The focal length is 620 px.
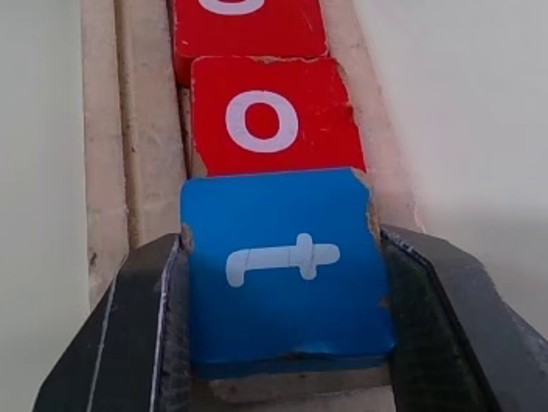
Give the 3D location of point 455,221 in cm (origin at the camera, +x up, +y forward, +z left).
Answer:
(-0.3, 11.9, -3.4)

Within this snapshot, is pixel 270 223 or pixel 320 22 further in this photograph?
pixel 320 22

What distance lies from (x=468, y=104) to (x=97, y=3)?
0.08 metres

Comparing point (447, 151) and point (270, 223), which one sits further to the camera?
point (447, 151)

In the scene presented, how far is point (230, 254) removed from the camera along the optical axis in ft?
0.30

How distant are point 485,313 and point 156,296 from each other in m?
0.04

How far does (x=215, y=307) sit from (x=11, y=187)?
0.05 metres

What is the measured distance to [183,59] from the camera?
0.383ft

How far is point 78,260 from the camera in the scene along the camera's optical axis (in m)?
0.10

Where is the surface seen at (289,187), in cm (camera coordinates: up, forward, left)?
(0.3, 9.7, -0.2)

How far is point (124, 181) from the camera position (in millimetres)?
110

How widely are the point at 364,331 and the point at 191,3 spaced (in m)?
0.07

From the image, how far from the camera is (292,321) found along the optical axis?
0.09m

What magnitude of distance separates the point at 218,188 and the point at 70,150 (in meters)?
0.04

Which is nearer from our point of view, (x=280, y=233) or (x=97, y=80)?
(x=280, y=233)

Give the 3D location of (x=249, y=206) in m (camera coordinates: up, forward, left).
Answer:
(0.000, 0.095, 0.004)

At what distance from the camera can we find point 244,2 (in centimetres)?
12.5

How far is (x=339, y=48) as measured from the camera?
0.13 meters

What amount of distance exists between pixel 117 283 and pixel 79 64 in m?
0.07

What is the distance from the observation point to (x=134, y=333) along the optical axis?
0.222 ft

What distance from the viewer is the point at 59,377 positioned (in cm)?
6.2
